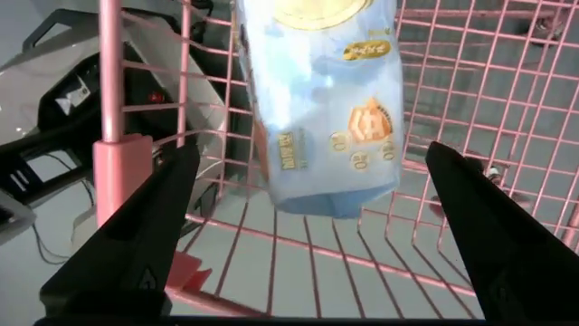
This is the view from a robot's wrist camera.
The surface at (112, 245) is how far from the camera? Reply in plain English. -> Around 3.3 inches.
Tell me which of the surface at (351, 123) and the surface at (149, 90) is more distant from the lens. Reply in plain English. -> The farther one is the surface at (149, 90).
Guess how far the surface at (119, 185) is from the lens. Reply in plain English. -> 6.1 inches.
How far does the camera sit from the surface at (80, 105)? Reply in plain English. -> Roughly 29.8 inches.
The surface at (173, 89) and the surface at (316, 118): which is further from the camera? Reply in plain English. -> The surface at (173, 89) lies farther out.
